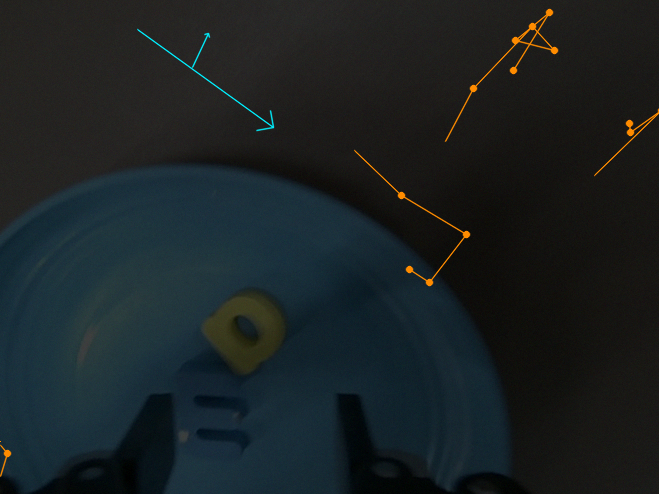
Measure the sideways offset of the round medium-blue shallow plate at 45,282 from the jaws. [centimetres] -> 7.5 centimetres to the left
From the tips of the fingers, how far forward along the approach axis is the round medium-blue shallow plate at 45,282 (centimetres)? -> roughly 3.0 centimetres
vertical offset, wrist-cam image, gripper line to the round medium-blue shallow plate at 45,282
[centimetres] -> 3.7 centimetres up
